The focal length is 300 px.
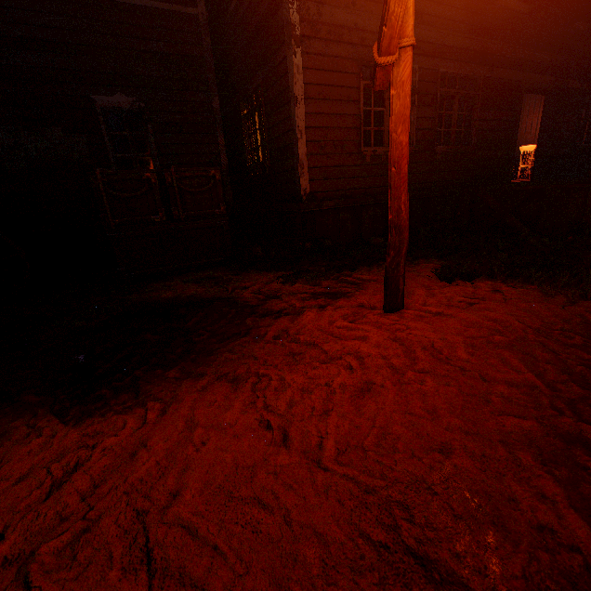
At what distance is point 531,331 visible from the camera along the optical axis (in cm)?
246

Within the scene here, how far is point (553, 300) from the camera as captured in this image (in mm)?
3033

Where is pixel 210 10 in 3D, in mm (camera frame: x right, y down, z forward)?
(-2135, -7152, 7477)

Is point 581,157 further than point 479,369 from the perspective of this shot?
Yes

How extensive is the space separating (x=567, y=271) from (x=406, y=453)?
11.0ft

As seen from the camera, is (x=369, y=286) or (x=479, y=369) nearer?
(x=479, y=369)

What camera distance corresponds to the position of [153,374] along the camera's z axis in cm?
230

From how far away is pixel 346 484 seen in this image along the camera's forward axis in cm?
133

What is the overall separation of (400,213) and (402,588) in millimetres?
2494

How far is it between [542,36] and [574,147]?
3.53 meters

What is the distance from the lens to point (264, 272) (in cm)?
494

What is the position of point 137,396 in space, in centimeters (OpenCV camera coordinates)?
(-110, 70, 206)

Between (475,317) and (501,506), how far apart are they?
6.25 feet

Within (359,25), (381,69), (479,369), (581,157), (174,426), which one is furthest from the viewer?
(581,157)

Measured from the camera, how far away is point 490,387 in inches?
73.5

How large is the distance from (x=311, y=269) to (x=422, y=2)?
5.46 meters

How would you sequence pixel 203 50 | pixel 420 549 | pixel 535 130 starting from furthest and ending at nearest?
pixel 535 130 > pixel 203 50 > pixel 420 549

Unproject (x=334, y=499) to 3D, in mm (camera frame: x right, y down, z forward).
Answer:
(164, 870, 1267)

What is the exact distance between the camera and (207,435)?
5.46ft

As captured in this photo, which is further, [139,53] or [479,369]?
[139,53]

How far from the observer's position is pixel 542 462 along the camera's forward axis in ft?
4.43

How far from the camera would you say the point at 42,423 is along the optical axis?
1.85 metres

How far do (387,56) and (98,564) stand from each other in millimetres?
3363
